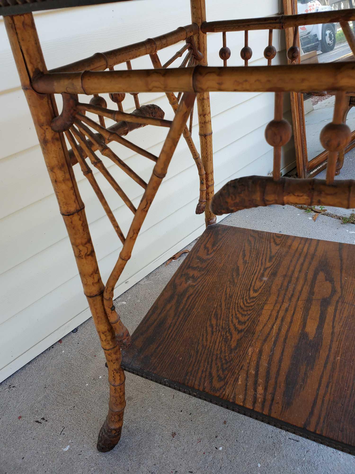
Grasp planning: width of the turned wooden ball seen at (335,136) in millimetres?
33 mm
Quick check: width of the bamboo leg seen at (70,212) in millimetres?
30 mm
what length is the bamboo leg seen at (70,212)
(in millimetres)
638 mm
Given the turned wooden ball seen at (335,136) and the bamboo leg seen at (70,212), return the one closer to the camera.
the turned wooden ball
